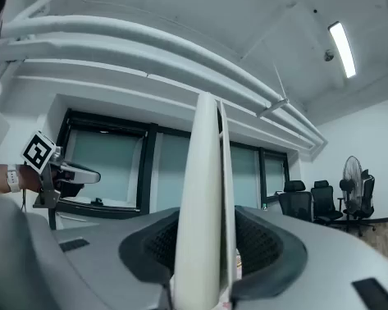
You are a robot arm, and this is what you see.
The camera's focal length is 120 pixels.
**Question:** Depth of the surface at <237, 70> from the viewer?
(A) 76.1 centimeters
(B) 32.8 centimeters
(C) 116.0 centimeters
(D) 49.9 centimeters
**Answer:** (A)

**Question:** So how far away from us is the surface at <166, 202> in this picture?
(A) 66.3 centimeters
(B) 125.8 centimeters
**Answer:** (B)

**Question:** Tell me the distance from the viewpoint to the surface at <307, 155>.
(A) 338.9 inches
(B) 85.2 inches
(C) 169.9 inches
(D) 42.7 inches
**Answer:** (B)

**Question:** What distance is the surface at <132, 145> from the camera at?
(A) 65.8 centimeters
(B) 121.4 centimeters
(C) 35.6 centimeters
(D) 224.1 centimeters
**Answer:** (B)

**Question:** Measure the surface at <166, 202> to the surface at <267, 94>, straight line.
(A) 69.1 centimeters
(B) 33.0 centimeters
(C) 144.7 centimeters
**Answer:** (C)

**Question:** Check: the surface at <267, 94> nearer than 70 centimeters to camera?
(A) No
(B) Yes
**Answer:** (A)

